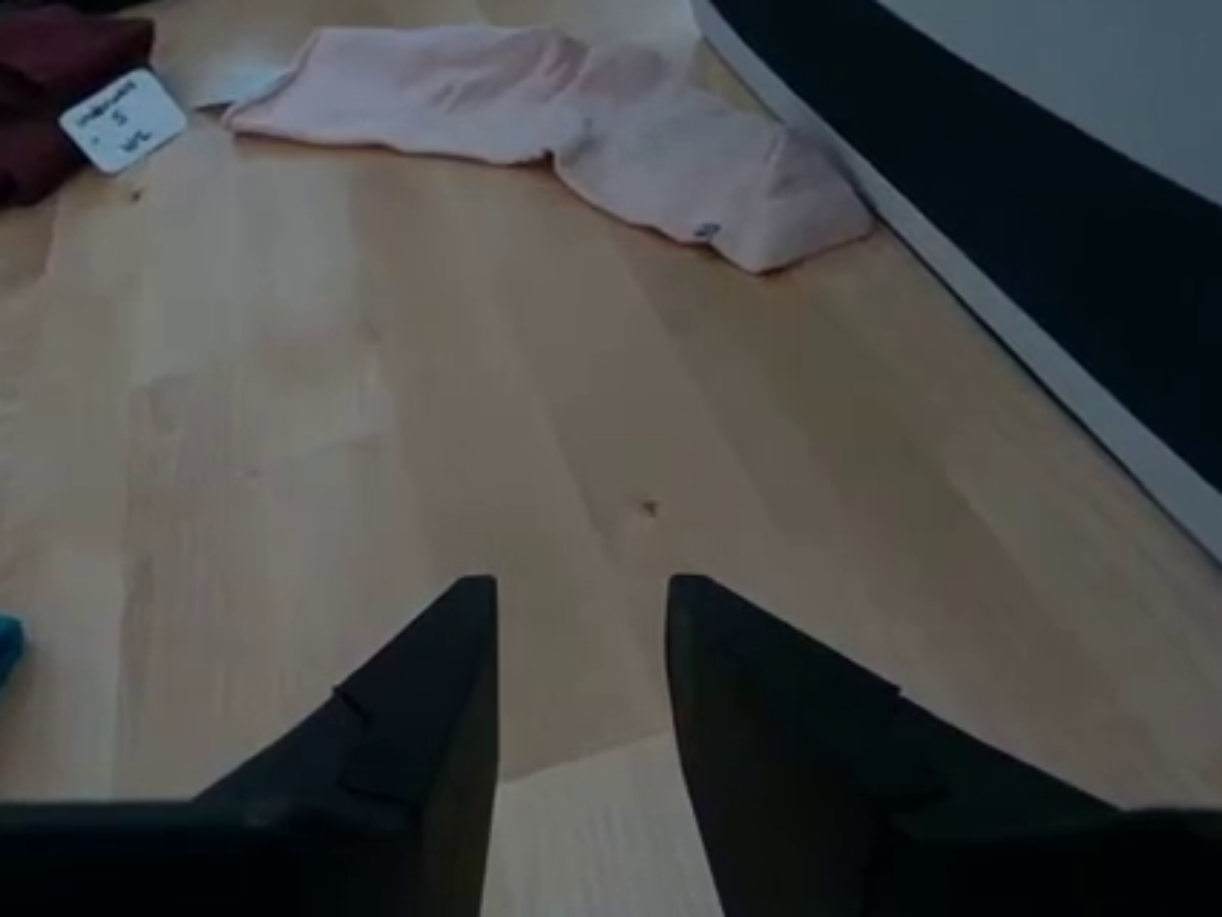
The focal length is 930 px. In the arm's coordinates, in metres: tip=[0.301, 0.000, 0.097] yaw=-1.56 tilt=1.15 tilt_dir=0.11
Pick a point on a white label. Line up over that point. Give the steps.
White label: at (125, 122)
Spot straight below the gripper: (655, 912)
Gap right in the picture: about -0.205 m
Gap up in the picture: about 0.354 m
Picture right, in the arm's axes = (cos(yaw), sin(yaw)) = (cos(-1.56), sin(-1.56)) = (0.011, -1.000)
Picture up, in the arm's axes = (-sin(yaw), cos(yaw)) = (1.000, 0.011)
Move = gap right * picture right + gap up * picture up = -0.205 * (0.011, -1.000) + 0.354 * (1.000, 0.011) = (0.352, 0.209) m
Target = tip + move = (0.301, 0.000) + (0.352, 0.209) = (0.653, 0.209) m
Distance to move = sqrt(0.352^2 + 0.209^2) = 0.409 m
Already lined up (within 0.02 m)? 0.409 >= 0.02, so no
